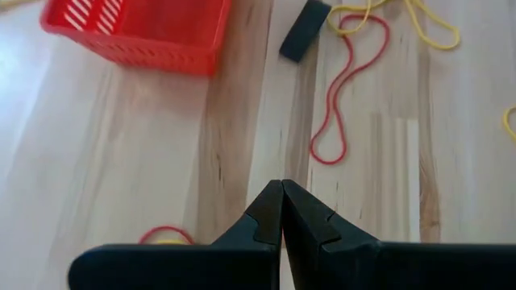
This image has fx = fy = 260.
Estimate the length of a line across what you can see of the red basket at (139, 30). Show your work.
Actual span ≈ 9.9 cm
Edge pixels: (69, 38), (222, 38)
Span in the image = 222 − 69 = 153 px
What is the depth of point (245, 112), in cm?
21.1
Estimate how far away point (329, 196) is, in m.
0.20
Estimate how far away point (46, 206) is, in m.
0.19
